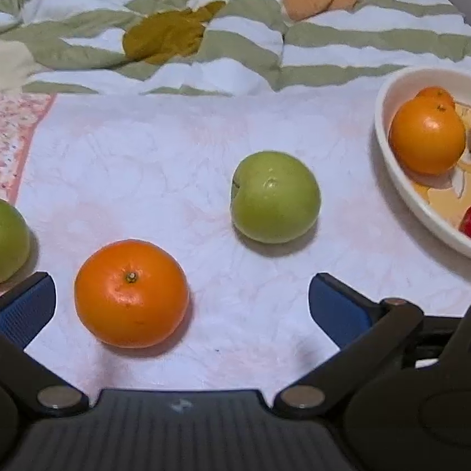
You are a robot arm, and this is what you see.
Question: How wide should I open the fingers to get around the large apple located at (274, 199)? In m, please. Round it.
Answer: 0.05

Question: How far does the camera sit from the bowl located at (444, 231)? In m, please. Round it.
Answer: 0.21

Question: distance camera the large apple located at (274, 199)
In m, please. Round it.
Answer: 0.22

